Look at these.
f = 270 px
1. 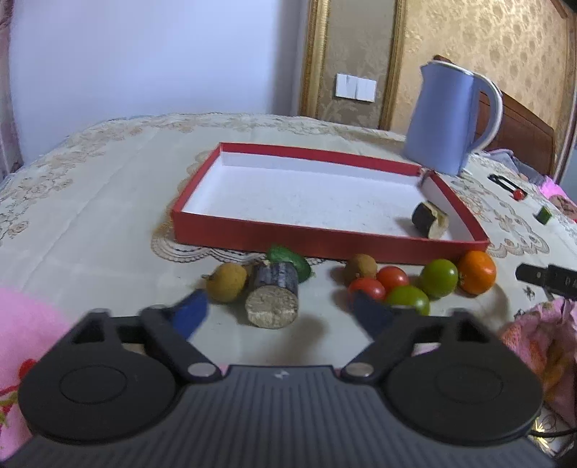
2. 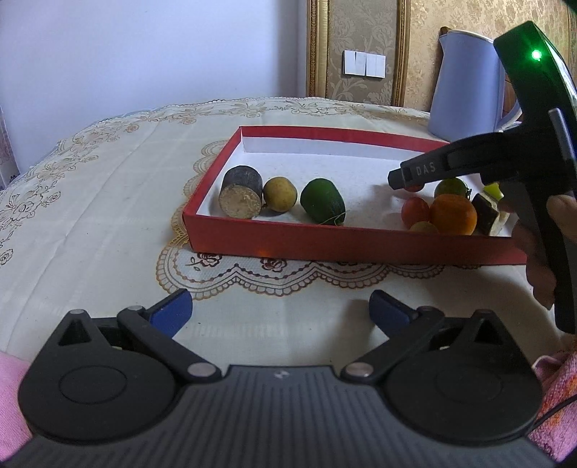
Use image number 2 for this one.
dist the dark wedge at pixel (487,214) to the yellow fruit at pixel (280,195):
0.18 m.
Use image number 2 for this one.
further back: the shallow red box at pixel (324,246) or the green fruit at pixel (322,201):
The green fruit.
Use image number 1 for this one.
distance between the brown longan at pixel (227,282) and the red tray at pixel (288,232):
0.07 m.
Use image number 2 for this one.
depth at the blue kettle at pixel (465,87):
0.35 m.
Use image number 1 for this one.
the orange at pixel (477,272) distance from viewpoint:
0.19 m.
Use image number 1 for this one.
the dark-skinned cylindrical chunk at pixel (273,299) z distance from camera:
0.16 m.
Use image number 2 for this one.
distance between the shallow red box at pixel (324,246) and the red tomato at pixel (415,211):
0.09 m.
